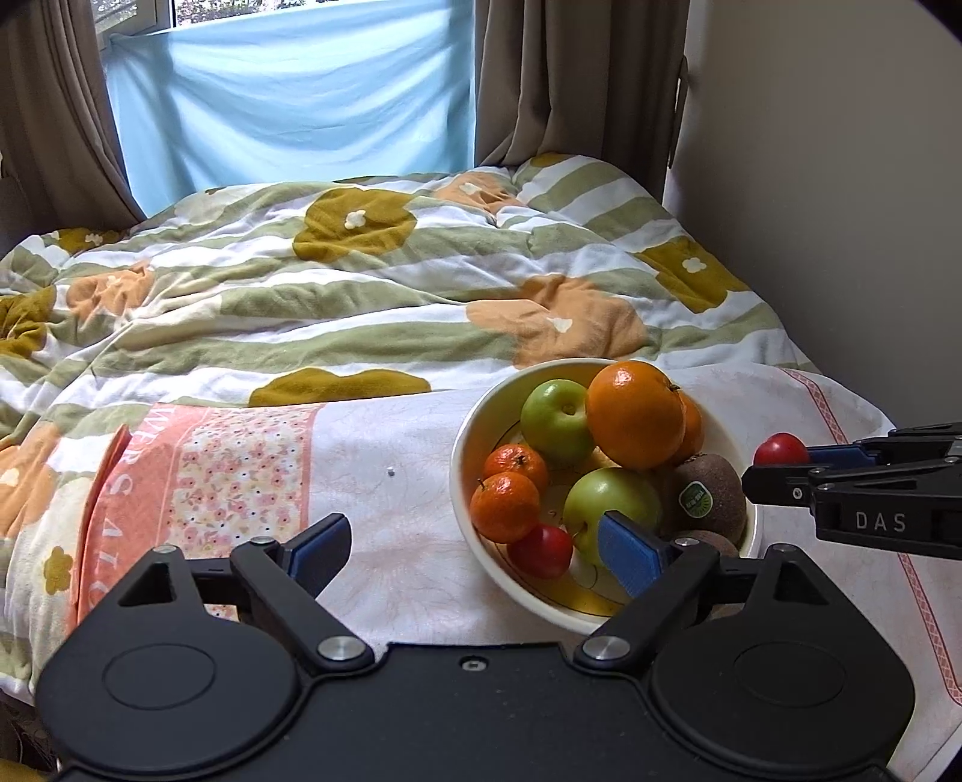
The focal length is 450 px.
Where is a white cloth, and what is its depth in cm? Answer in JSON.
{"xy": [385, 445], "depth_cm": 30.3}
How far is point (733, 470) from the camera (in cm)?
24.2
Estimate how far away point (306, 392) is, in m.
0.58
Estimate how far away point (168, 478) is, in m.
0.27
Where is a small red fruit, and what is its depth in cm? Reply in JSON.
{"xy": [541, 551], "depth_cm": 22.6}
